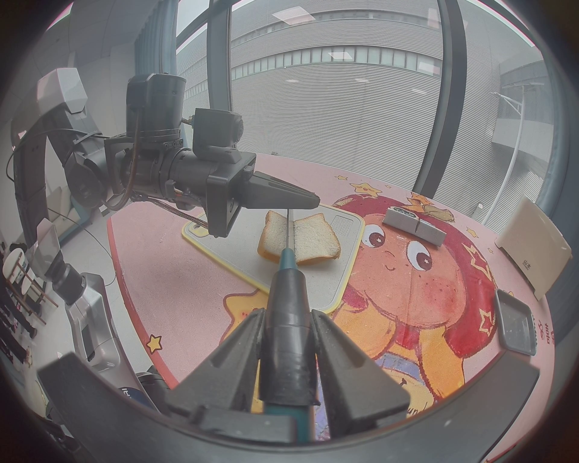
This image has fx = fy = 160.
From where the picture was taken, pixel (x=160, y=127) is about 0.097 meters away.
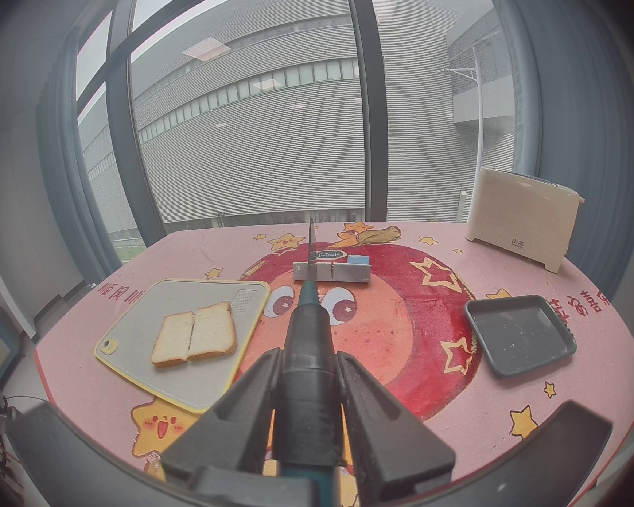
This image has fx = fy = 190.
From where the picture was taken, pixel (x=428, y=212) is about 0.824 meters away.
